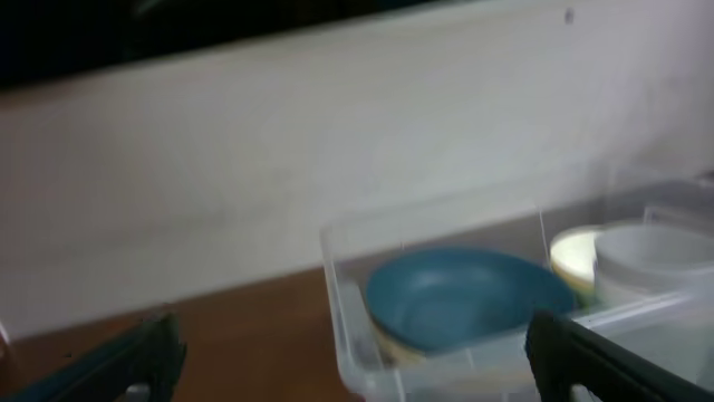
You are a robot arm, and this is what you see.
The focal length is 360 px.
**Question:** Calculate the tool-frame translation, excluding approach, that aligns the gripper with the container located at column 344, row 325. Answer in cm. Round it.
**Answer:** The gripper should go 1 cm left and 12 cm down.

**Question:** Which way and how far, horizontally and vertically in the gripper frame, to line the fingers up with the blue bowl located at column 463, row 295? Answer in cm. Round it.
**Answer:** To line the gripper up with the blue bowl located at column 463, row 295 in its own frame, it should move 13 cm right and 22 cm down.

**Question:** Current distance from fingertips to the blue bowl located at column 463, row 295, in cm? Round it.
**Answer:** That's about 37 cm.

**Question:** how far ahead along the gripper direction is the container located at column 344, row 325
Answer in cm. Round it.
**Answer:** The container located at column 344, row 325: 12 cm.

